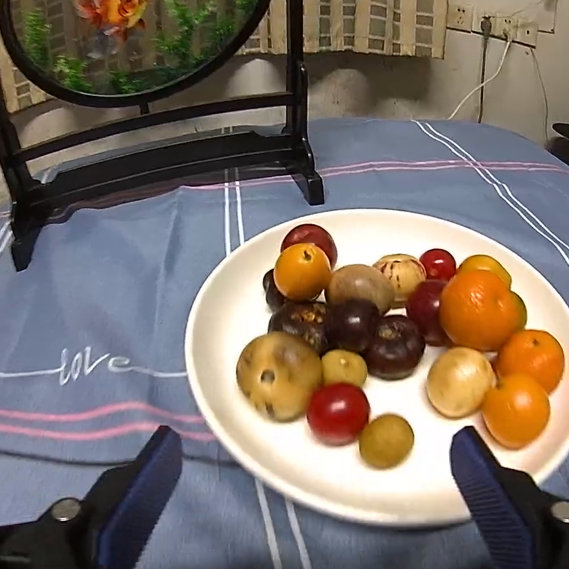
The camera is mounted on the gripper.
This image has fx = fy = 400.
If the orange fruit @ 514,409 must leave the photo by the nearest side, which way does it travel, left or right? right
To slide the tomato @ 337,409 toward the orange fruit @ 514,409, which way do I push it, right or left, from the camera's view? right
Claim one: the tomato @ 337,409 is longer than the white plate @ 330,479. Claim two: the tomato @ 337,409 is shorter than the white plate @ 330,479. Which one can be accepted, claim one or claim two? claim two
